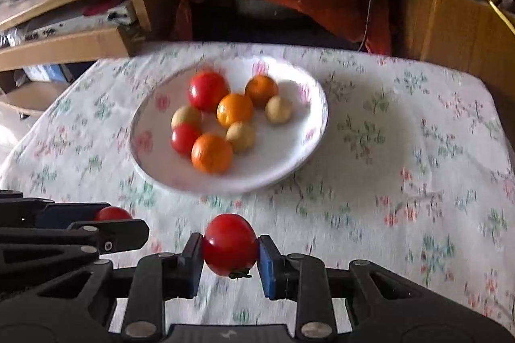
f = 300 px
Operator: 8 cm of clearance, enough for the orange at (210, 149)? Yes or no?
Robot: Yes
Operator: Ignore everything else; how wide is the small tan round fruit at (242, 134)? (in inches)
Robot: That'd be about 1.0 in.
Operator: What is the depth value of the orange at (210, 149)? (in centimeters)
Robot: I'd say 23.9 cm.
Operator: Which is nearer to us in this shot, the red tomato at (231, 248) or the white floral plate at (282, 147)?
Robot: The red tomato is closest.
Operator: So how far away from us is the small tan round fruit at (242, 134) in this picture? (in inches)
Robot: Close to 10.0 in.
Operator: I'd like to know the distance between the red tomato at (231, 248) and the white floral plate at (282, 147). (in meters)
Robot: It comes to 0.145 m.
